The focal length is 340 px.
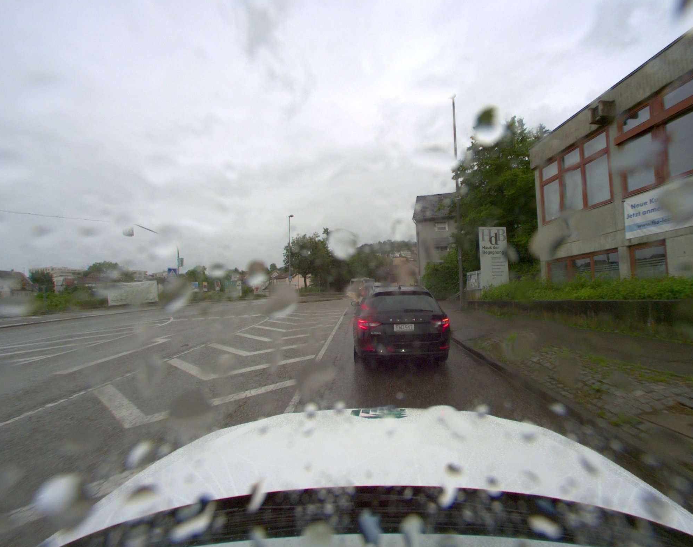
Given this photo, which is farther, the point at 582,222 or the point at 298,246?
the point at 298,246

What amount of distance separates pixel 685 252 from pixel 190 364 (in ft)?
39.3

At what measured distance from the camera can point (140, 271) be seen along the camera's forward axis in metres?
30.5

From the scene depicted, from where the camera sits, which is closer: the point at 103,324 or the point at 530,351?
the point at 530,351

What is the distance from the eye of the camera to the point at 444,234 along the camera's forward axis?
107ft

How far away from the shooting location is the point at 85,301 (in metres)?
28.0

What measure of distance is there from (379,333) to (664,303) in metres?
5.83

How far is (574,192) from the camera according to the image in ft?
39.7

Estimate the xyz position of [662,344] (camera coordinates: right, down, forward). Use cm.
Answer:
(558, 125, 551)

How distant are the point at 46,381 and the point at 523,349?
8.18m

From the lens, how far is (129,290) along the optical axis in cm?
2887

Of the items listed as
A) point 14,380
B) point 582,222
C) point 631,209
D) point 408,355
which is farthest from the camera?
point 582,222

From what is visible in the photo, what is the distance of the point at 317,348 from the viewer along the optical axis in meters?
7.99

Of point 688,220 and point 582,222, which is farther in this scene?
point 582,222

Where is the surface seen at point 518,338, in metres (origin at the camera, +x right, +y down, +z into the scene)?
(3.46, 1.28, 6.46)

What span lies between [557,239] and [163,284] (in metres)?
30.7

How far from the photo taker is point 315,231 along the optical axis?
160ft

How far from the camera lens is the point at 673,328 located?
236 inches

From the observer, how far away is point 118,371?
21.5 feet

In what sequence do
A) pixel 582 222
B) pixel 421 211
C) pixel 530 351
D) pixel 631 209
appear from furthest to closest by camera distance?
pixel 421 211 → pixel 582 222 → pixel 631 209 → pixel 530 351

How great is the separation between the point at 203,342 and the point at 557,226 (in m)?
13.1

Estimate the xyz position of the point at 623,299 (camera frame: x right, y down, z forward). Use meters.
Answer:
(6.24, 0.58, 7.10)

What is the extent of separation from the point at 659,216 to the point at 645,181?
124 cm
